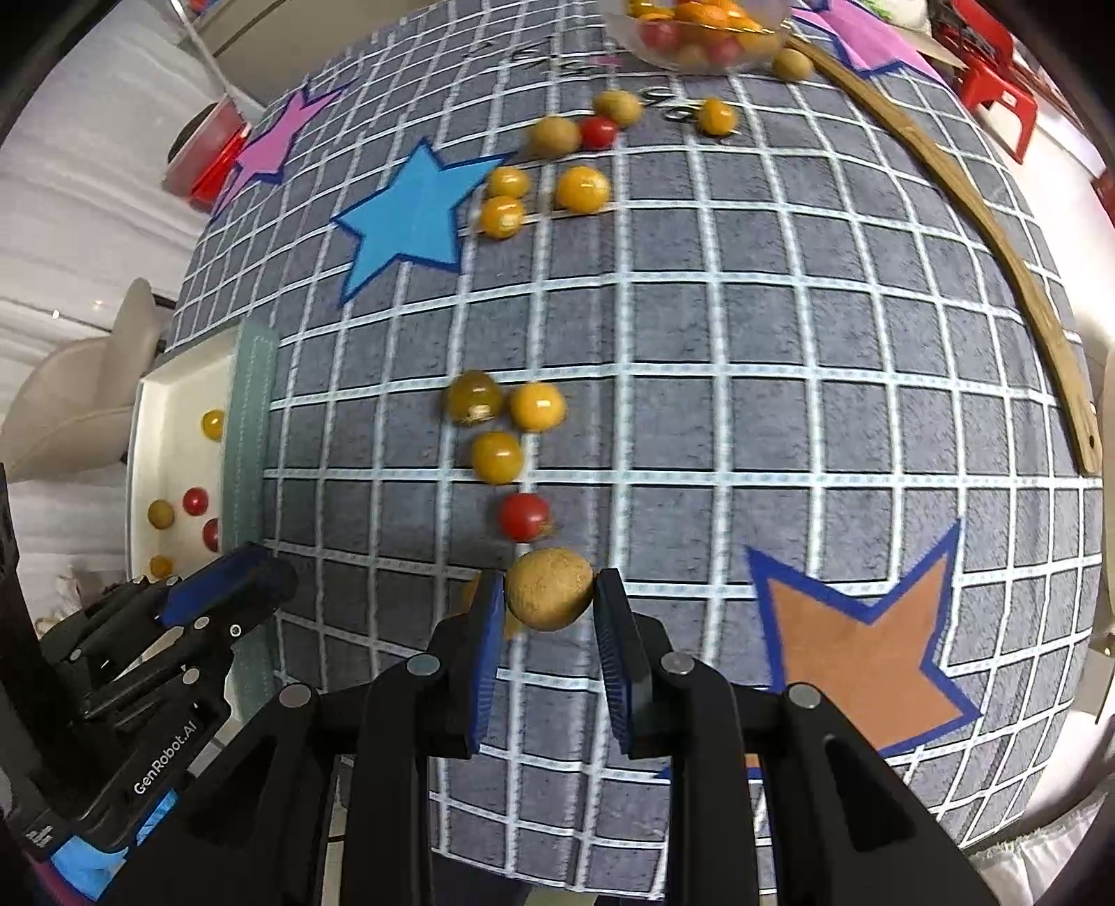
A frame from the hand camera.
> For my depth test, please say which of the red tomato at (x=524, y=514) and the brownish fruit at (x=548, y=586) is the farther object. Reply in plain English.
Of the pair the red tomato at (x=524, y=514) and the brownish fruit at (x=548, y=586), the one farther out is the red tomato.
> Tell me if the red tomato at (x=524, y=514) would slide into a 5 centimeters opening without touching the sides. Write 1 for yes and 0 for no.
1
